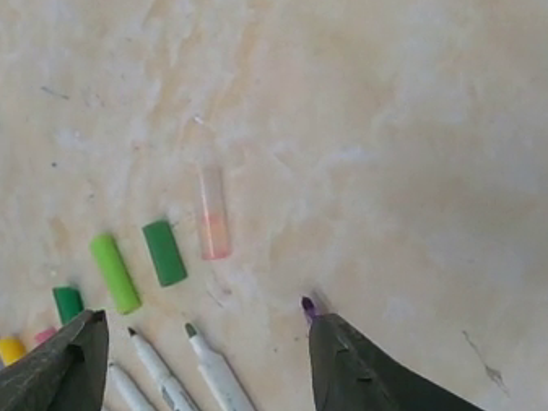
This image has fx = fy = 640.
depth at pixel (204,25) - 287mm.
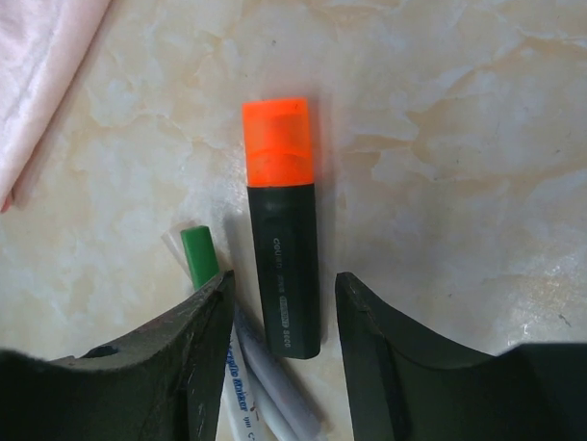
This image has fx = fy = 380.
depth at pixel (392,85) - 136mm.
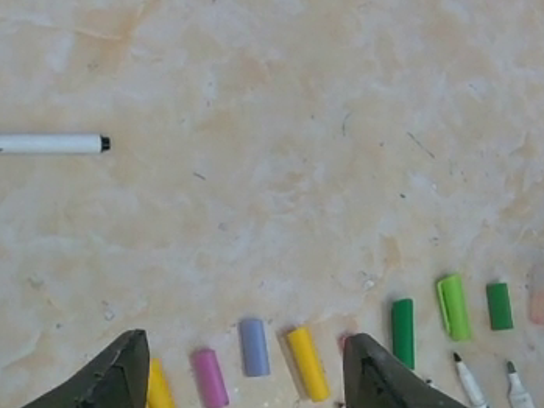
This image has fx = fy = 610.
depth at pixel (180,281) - 325mm.
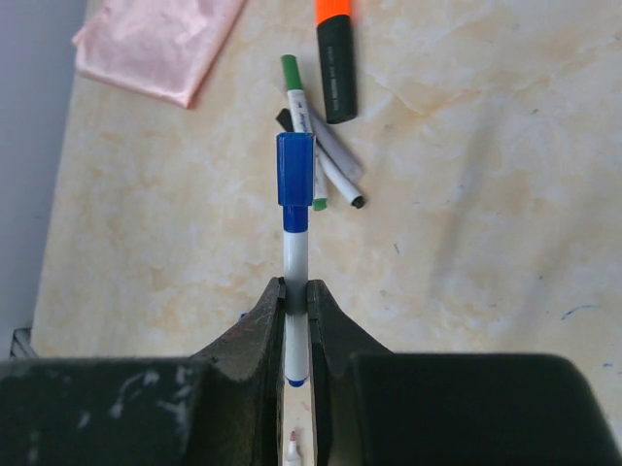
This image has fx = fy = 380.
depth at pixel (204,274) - 368mm.
